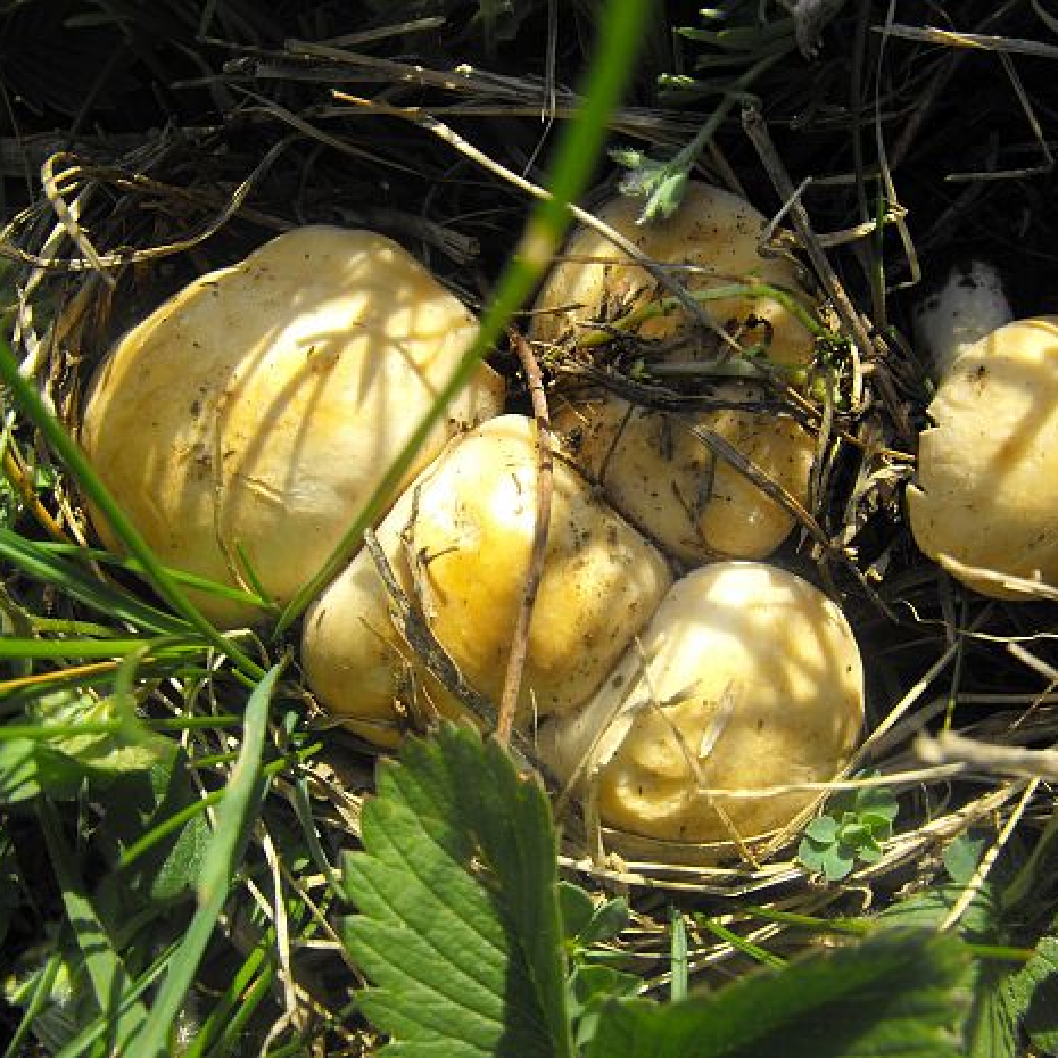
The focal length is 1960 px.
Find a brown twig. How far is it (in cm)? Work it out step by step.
Position in the image: (540, 540)
Edge pixels: (503, 740), (526, 340)
Apparent size = √((526 - 503)² + (740 - 340)²) = 401 px
Physical size ≈ 6.4 cm
Distance from the camera = focal length · physical size / apparent size = 1960 · 6.4 / 401 = 31.3 cm
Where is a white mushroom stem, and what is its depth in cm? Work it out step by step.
Position in the image: (961, 312)
Edge pixels: (929, 358), (995, 269)
Apparent size = √((995 - 929)² + (358 - 269)²) = 111 px
Physical size ≈ 1.9 cm
Distance from the camera = focal length · physical size / apparent size = 1960 · 1.9 / 111 = 33.5 cm
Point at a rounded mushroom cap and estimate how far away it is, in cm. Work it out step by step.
Position in the image: (276, 408)
Edge pixels: (112, 544), (431, 276)
Apparent size = √((431 - 112)² + (544 - 276)²) = 417 px
Physical size ≈ 6.9 cm
Distance from the camera = focal length · physical size / apparent size = 1960 · 6.9 / 417 = 32.4 cm
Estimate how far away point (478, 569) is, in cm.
31.4
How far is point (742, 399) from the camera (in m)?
0.329
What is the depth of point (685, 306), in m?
0.320
